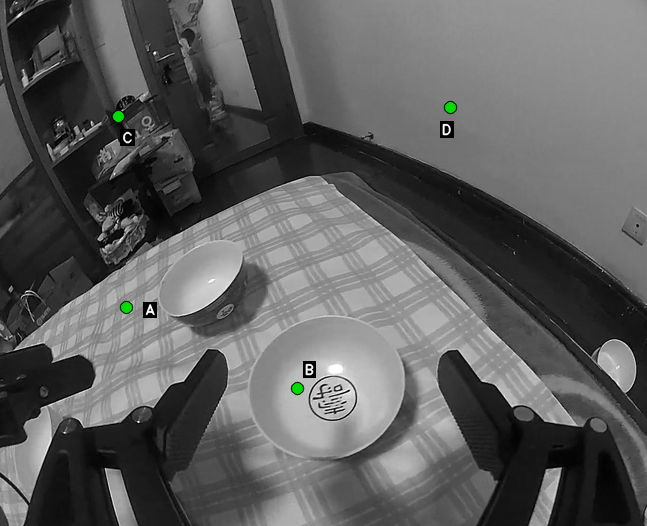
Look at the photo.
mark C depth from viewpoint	122.2 centimeters
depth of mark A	38.1 centimeters
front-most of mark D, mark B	Mark B
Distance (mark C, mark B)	179.5 centimeters
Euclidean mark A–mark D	113.6 centimeters
